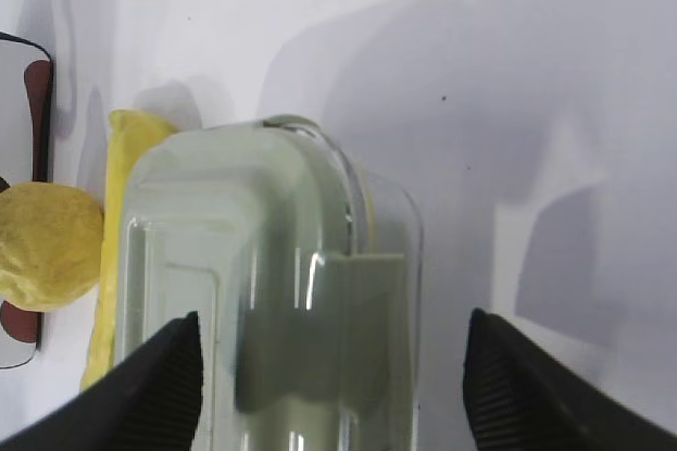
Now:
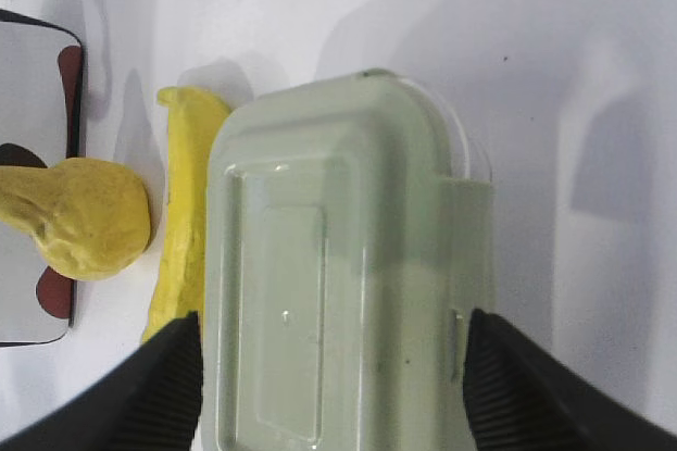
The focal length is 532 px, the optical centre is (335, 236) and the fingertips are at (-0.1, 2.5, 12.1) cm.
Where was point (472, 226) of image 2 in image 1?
[372, 310]
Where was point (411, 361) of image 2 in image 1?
out of view
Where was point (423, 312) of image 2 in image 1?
[310, 414]
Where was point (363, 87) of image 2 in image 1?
[257, 141]
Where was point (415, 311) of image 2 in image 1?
[302, 412]
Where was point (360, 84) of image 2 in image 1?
[255, 136]
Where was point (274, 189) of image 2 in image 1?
[174, 247]
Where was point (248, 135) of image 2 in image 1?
[150, 185]
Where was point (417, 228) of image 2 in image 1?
[305, 311]
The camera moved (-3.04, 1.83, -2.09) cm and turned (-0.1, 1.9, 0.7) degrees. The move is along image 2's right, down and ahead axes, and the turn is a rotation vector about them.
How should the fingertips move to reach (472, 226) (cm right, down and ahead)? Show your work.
Match in image 1: (372, 310)
Lens distortion: small
Corrected for the turn = (372, 310) rotated by (0.1, -1.9, -0.7) degrees = (355, 309)
Parallax in x = 355 − 472 = -117 px
Pixels from centre = 355 − 335 = 20 px
Depth = (focal length × move right − pixels from centre × move ahead) / parallax = (532 × (-3.04) − 20 × (-2.09)) / (-117) = (-1617.28 − (-41.8)) / (-117) = -1575.48 / (-117) = 13.5 cm
Right of the camera = (x − centre x) × depth / focal length = (472 − 335) × 13.5 / 532 = 3.5 cm
Down from the camera = (y − centre y) × depth / focal length = (226 − 236) × 13.5 / 532 = -0.3 cm
Offset = (right, down, depth) − fingertips = (3.5, -0.3, 13.5) − (-0.1, 2.5, 12.1) = (3.6, -2.8, 1.4) cm
Would the fingertips close on that exact spot? no
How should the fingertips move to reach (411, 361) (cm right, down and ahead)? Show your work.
Match in image 1: out of view, so can't triangulate
Depth by eye ≈ 13.5 cm
Right of the camera = (x − centre x) × depth / focal length = (411 − 335) × 13.5 / 532 = 1.9 cm
Down from the camera = (y − centre y) × depth / focal length = (361 − 236) × 13.5 / 532 = 3.2 cm
Offset = (right, down, depth) − fingertips = (1.9, 3.2, 13.5) − (-0.1, 2.5, 12.1) = (2.0, 0.7, 1.4) cm
Would the fingertips close on that exact spot? maybe
